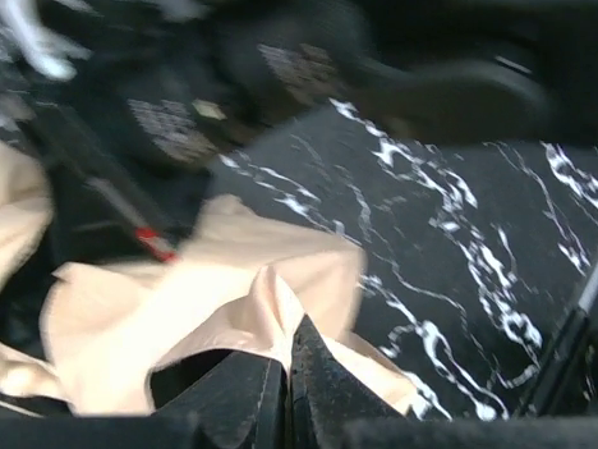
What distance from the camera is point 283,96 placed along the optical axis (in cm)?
19.2

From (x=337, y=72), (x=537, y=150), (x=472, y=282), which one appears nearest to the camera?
(x=337, y=72)

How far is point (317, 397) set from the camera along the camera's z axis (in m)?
0.084

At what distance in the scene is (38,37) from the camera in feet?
0.652

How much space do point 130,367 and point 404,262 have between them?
0.732 feet

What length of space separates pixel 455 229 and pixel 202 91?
11.26 inches

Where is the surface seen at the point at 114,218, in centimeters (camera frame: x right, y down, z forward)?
(-7.7, -0.2, 23.1)

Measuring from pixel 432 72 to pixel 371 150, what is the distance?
26.9cm

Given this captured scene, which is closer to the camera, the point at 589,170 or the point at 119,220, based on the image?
the point at 119,220

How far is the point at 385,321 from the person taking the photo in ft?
1.274

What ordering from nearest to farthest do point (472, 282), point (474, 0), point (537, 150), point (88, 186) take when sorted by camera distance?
point (474, 0), point (88, 186), point (472, 282), point (537, 150)

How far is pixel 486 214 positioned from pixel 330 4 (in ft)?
1.089

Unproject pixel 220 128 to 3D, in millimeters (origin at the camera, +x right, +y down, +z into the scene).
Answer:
(-29, -35, 207)

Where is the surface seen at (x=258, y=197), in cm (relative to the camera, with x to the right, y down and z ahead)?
(-2.6, -1.7, 36.5)

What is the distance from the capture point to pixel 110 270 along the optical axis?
10.28 inches

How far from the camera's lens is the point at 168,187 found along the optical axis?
0.759ft

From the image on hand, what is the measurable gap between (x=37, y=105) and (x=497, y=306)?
0.363 m

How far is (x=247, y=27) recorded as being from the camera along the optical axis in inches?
7.13

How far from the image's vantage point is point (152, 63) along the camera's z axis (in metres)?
0.198

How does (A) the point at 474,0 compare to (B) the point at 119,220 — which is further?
(B) the point at 119,220

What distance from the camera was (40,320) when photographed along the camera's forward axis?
0.284 meters

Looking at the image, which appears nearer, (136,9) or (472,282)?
(136,9)

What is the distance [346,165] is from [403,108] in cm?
24.3
